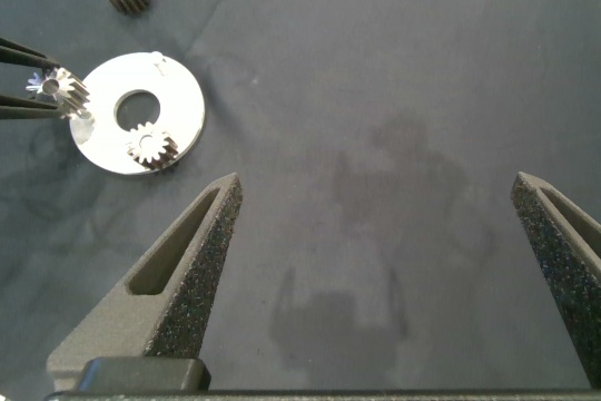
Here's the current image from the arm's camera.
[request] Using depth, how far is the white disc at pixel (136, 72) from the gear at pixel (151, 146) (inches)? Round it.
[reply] Close to 4 in.
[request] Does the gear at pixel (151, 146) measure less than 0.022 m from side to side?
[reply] No
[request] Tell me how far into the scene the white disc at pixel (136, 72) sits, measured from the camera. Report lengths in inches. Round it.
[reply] About 15 in.
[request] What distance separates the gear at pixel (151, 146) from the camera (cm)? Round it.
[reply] Depth: 36 cm.
